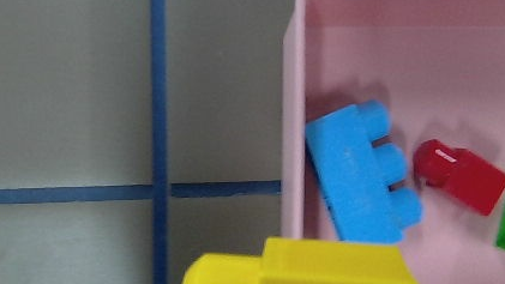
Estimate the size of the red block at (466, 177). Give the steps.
Actual size ≈ 6.0 cm
Opposite edges: (417, 151), (500, 195)
Size in the image = sqrt((500 - 417)^2 + (195 - 151)^2) = 94 px
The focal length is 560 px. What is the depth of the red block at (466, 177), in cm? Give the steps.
Depth = focal length * actual size / size in the image = 560 * 6.0 / 94 = 35.7 cm
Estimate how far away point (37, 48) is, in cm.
36.4
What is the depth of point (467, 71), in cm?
38.9
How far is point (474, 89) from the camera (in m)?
0.391
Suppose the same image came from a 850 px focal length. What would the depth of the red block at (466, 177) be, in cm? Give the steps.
Depth = focal length * actual size / size in the image = 850 * 6.0 / 94 = 54.3 cm
